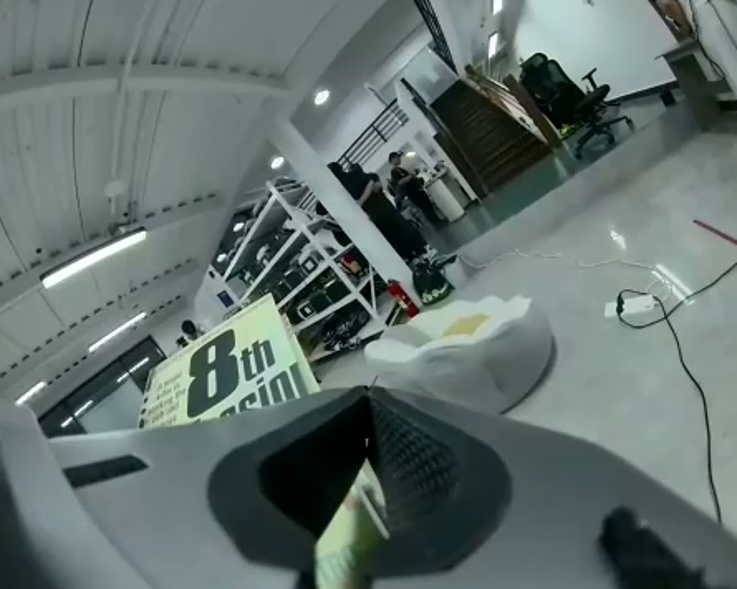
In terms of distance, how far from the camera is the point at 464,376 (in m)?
0.905

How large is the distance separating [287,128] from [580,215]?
3.228 meters

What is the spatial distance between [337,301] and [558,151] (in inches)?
148.28

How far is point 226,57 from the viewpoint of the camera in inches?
57.01

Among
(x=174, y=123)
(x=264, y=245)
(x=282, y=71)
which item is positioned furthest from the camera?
(x=264, y=245)

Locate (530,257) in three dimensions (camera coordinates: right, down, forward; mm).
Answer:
(1390, -294, 1911)

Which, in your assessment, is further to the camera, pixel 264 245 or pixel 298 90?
pixel 264 245

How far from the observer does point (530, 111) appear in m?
2.787

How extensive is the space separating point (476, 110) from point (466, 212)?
3235mm

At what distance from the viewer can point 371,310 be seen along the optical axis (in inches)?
102.72

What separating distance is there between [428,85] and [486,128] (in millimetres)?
4377

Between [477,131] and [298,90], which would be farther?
[477,131]

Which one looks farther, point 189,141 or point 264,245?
point 264,245

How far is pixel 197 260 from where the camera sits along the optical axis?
472.6 centimetres

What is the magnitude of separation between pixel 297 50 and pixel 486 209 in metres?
3.151

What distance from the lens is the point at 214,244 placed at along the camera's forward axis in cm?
422.9

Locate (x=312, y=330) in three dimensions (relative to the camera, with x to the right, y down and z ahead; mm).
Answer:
(-831, 536, 3670)

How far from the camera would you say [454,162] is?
12.117 feet

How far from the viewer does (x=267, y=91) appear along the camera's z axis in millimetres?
1974

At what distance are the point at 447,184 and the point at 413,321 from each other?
3.509 metres

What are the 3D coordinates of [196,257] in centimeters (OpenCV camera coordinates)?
(-368.0, -72.8, 468.2)

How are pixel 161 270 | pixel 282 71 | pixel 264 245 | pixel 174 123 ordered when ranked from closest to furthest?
pixel 174 123, pixel 282 71, pixel 264 245, pixel 161 270

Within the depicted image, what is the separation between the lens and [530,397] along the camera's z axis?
0.985 metres
